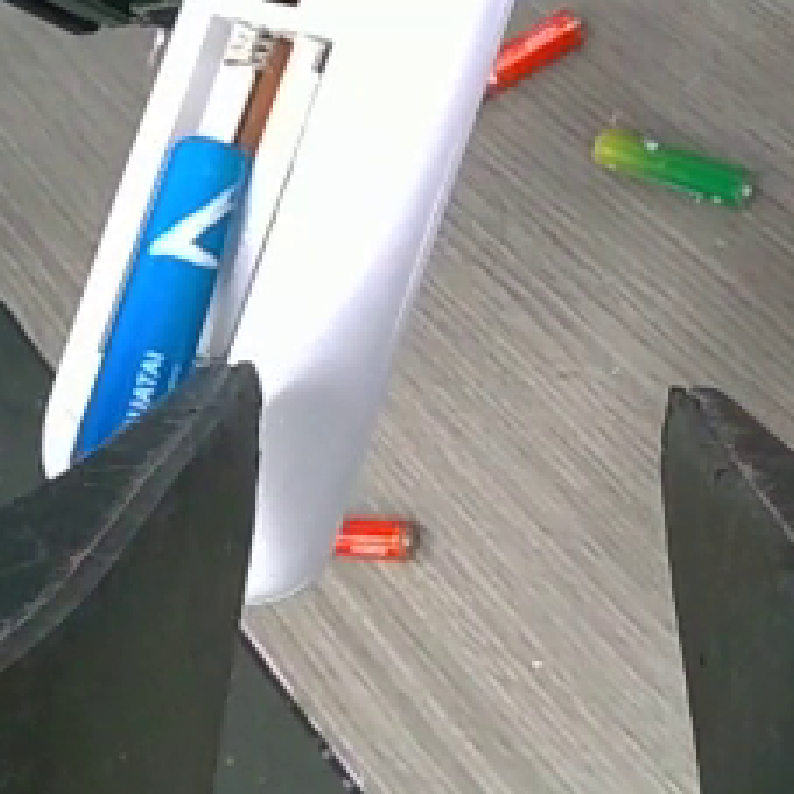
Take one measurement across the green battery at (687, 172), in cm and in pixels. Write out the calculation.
Physical size ≈ 4.5 cm
Edges: (594, 143), (754, 194)
Size in the image = sqrt((754 - 594)^2 + (194 - 143)^2) = 168 px
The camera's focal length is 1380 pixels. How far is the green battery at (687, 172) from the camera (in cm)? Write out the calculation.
Distance from the camera = focal length * physical size / size in the image = 1380 * 4.5 / 168 = 37.0 cm
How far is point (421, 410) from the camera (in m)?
0.373
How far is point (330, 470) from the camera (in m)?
0.164
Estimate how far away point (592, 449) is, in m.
0.349
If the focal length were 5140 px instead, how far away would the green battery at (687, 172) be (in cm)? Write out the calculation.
Distance from the camera = focal length * physical size / size in the image = 5140 * 4.5 / 168 = 137.7 cm
